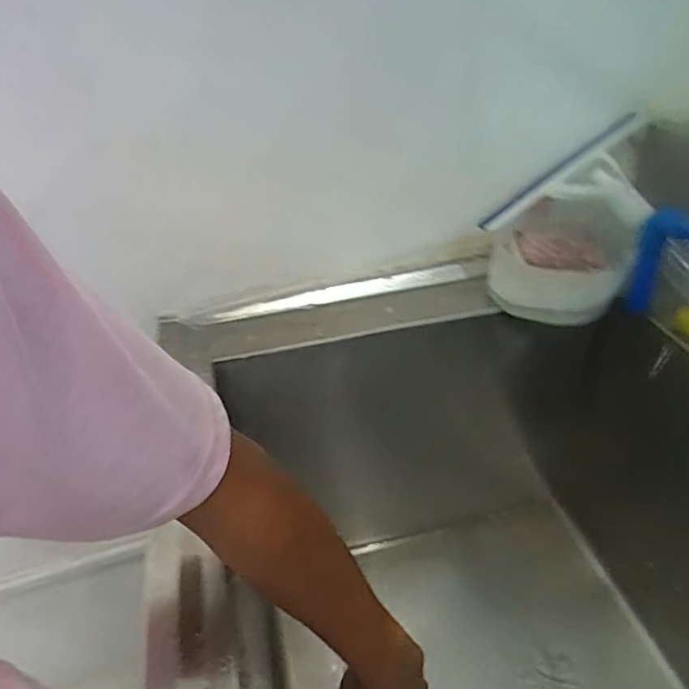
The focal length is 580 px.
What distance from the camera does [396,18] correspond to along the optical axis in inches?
18.79

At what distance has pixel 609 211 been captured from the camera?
63.9 cm

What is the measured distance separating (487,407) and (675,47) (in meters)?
0.511

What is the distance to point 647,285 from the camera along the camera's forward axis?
604mm

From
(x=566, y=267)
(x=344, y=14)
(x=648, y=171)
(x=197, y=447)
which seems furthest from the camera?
(x=648, y=171)

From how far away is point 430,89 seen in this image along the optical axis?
0.671 meters

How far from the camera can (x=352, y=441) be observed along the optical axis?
102.4 centimetres

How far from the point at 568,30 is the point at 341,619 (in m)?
0.496

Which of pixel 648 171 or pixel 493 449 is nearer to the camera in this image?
pixel 648 171

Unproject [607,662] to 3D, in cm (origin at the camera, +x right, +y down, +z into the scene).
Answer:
(31.7, 38.3, 69.7)

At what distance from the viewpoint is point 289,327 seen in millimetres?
649

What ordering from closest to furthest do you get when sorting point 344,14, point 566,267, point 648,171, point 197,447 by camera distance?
point 197,447 < point 344,14 < point 566,267 < point 648,171

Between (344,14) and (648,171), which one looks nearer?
(344,14)

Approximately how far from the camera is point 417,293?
2.290 feet

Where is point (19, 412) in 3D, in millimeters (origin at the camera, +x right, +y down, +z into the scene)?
(-131, 27, 232)

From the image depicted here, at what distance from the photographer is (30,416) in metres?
0.236

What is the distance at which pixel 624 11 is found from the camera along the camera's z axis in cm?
46.1

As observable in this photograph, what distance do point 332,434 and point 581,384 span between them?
433mm

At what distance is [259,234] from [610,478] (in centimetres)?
64.8

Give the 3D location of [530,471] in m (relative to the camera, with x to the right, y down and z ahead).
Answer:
(0.305, 0.207, 0.947)

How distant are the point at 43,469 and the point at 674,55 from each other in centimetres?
67.0

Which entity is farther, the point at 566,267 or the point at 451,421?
the point at 451,421

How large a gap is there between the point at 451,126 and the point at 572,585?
63.3 centimetres
